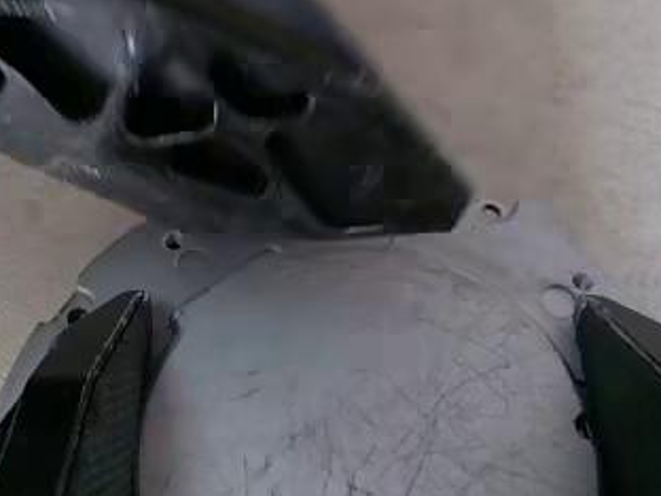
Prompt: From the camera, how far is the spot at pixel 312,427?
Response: around 0.095 m

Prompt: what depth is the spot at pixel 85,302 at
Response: around 0.104 m

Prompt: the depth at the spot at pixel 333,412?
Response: around 0.096 m

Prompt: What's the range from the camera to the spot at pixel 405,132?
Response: around 0.083 m

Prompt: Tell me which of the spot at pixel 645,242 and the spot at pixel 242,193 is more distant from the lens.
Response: the spot at pixel 645,242

